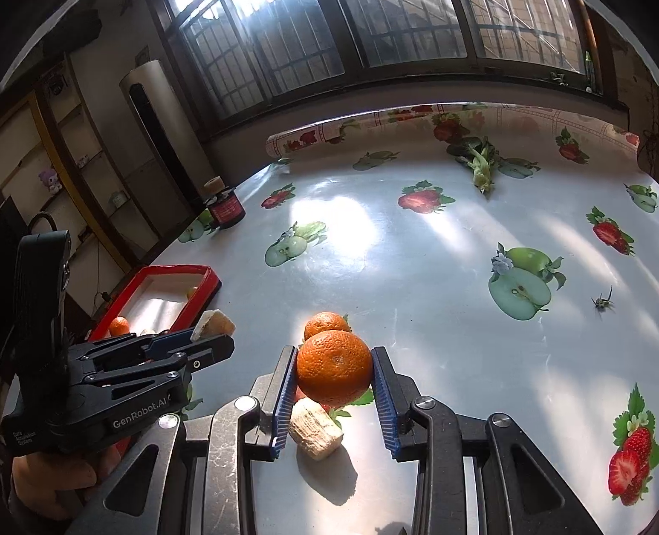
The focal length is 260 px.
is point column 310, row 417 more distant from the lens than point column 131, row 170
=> no
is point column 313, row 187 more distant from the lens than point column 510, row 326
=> yes
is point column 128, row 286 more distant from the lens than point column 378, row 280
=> yes
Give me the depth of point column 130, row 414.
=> about 7.8 centimetres
